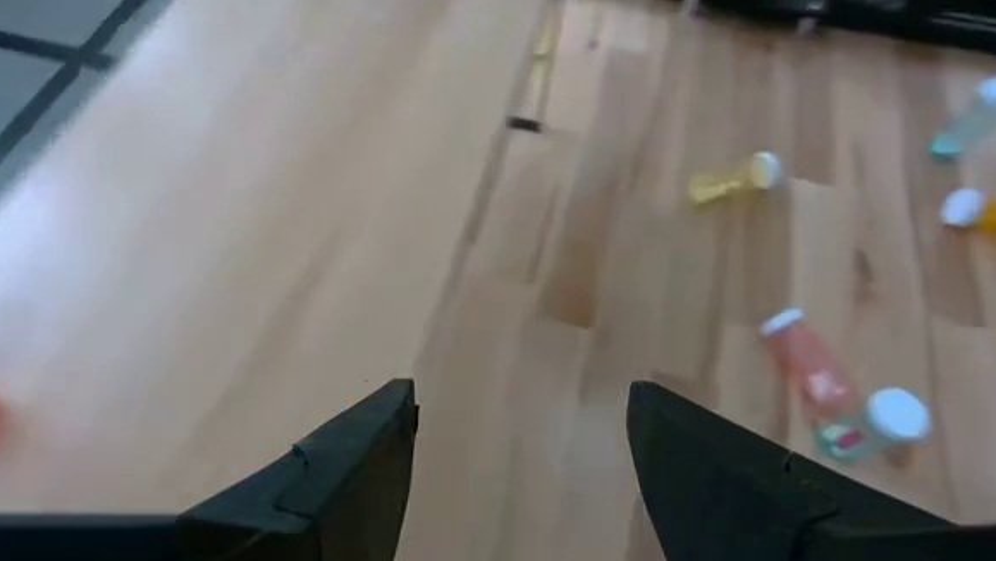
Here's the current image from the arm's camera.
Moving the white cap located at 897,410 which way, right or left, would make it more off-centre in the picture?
right

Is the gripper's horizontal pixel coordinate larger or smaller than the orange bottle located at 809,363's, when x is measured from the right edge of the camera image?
larger

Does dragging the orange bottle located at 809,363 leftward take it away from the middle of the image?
no

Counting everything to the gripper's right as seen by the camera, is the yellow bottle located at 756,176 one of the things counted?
yes

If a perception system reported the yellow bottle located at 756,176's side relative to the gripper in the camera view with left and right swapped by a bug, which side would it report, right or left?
left

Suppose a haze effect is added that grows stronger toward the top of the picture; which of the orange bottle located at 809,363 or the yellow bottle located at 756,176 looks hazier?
the yellow bottle

